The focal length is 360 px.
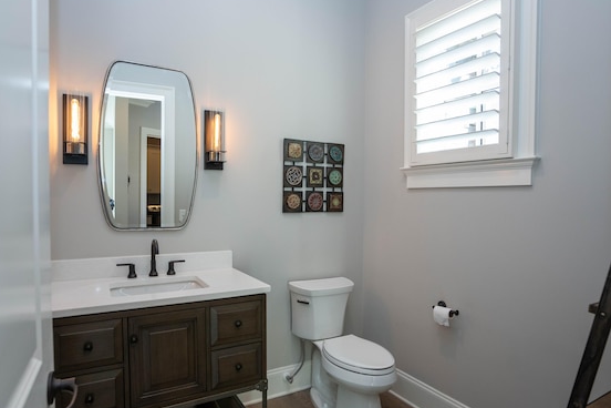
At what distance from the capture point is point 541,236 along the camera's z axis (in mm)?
1767

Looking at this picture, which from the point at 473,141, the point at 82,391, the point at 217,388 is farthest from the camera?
the point at 473,141

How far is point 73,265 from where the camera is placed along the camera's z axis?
1845 millimetres

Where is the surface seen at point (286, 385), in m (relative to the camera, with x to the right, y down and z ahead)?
(-0.14, 1.28, 2.49)

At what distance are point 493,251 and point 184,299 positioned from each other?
1625 millimetres

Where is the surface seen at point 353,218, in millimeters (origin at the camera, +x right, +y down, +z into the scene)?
(375, 119, 2814)

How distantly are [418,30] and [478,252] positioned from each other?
1453 millimetres

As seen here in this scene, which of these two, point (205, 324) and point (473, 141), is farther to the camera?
point (473, 141)

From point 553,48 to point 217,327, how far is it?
2071mm

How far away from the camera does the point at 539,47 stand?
178 centimetres

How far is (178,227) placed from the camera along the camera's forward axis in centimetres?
213

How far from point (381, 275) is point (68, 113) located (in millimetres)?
2218

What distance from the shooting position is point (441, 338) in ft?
7.27

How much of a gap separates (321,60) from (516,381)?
233 cm

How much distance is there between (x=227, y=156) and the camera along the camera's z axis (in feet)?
7.49

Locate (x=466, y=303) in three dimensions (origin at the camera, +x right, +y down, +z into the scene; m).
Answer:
(0.93, 0.57, 2.09)

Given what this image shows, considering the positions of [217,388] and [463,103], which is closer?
[217,388]

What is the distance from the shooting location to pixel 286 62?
98.4 inches

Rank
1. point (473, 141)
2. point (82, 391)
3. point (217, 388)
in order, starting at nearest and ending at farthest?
1. point (82, 391)
2. point (217, 388)
3. point (473, 141)

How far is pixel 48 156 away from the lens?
75 cm

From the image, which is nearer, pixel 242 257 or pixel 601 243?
pixel 601 243

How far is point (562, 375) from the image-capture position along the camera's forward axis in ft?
5.51

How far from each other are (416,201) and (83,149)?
1.99 meters
